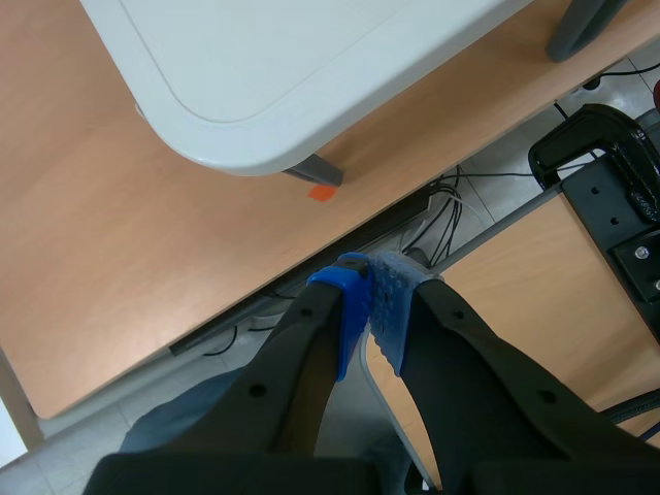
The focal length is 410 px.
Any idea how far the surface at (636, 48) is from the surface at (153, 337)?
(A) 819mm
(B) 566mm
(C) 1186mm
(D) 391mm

(B) 566mm

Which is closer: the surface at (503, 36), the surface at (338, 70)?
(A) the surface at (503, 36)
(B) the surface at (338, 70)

(B) the surface at (338, 70)

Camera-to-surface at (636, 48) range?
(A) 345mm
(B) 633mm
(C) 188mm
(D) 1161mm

(A) 345mm

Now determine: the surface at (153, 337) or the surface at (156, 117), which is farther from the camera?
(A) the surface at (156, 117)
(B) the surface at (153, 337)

(B) the surface at (153, 337)

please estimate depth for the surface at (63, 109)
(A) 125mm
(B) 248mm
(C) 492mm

(C) 492mm

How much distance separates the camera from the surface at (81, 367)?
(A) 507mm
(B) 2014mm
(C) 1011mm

(A) 507mm

